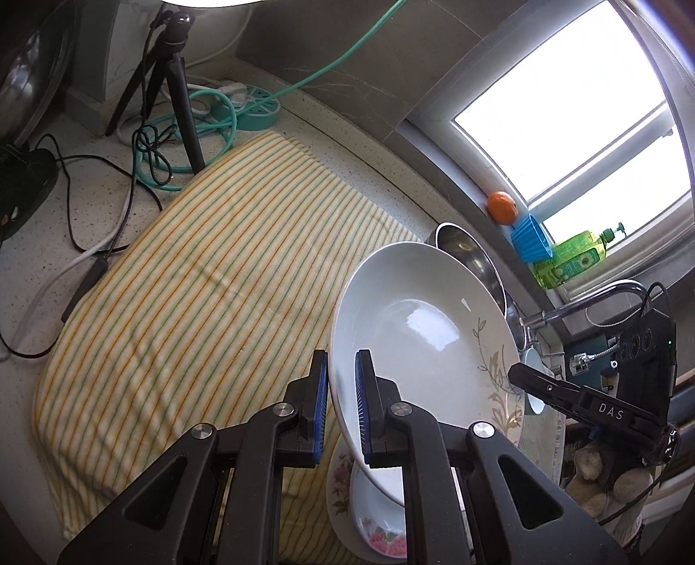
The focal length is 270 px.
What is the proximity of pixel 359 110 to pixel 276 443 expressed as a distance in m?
0.486

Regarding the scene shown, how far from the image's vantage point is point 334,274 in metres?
0.268

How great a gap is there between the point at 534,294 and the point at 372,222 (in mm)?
512

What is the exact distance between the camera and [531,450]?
0.355 meters

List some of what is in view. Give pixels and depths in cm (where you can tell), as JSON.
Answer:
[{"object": "green bottle", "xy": [574, 257]}, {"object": "tripod", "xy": [174, 87], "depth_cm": 16.0}, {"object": "flowered plate", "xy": [343, 483]}, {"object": "teal power strip", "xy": [261, 109], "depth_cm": 33.1}, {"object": "striped cloth", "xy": [196, 283], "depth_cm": 19.4}, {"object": "tap", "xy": [587, 300]}]

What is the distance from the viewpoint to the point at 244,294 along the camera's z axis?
21.4cm

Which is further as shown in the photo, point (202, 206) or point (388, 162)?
point (388, 162)

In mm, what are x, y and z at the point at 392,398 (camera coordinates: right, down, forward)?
(17, 38, 85)

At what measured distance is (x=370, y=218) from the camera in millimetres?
343

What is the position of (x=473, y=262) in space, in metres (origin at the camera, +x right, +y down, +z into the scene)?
(0.181, -0.037, 0.339)

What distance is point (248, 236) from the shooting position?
0.233 meters

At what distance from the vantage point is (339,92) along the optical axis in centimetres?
37.4

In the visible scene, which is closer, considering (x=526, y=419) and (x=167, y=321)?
(x=167, y=321)

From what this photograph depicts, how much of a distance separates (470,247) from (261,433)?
0.351 m

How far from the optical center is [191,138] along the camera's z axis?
0.688 feet

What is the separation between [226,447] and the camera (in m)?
0.063

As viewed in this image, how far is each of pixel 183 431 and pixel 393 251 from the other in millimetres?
193

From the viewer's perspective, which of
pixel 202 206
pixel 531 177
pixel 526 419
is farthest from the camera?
pixel 531 177
